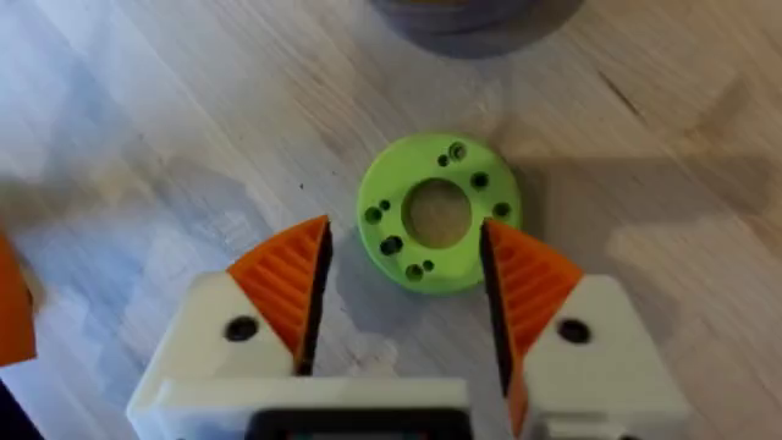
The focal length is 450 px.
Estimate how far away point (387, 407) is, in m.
0.11
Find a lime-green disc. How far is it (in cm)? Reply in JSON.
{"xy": [428, 157], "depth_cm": 23.7}
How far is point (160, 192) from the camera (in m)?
0.29
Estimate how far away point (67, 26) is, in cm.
30.3
